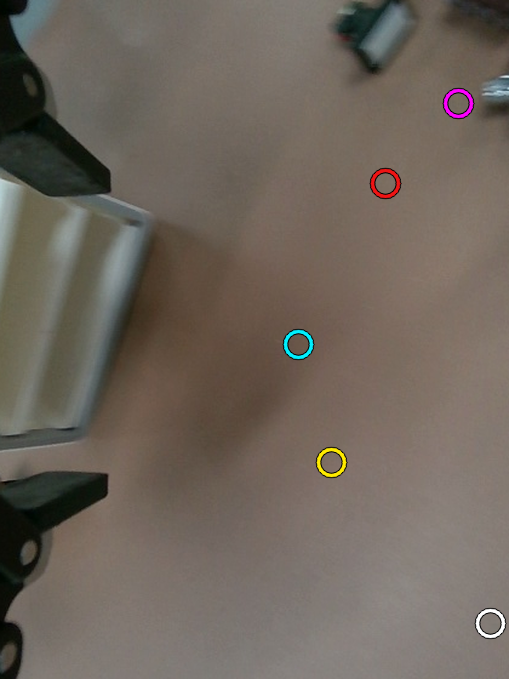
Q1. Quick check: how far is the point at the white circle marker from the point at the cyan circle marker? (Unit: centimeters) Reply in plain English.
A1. My estimate is 25.1 centimeters.

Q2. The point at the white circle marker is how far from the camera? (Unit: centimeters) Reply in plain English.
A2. Maybe 30.8 centimeters.

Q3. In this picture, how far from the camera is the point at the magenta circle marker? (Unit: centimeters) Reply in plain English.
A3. Close to 36.4 centimeters.

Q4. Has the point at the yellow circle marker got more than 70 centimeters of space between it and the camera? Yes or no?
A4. No

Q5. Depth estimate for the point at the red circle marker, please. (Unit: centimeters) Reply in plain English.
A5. Roughly 39.0 centimeters from the viewpoint.

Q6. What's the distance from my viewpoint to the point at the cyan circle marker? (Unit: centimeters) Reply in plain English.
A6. That's 41.8 centimeters.

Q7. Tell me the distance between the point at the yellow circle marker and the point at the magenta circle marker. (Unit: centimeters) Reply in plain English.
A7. My estimate is 29.9 centimeters.

